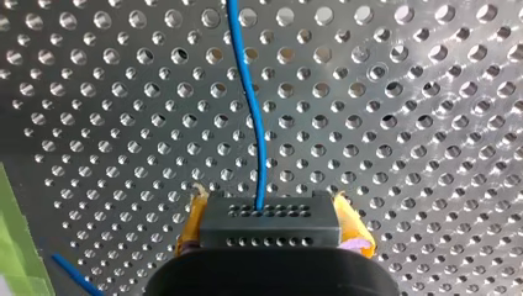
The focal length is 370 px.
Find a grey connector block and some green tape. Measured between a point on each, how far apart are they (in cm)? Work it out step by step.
Grey connector block: at (295, 223), depth ≈ 11.6 cm
Green tape: at (22, 268), depth ≈ 32.2 cm
Difference across the image ≈ 23.0 cm
Depth difference = 32.2 − 11.6 = 20.6 cm
Total distance = √(difference across the image² + depth difference²) = √(23.0² + 20.6²) = 30.9 cm
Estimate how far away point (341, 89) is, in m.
0.213
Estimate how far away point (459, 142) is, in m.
0.224
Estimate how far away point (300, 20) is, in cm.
19.6
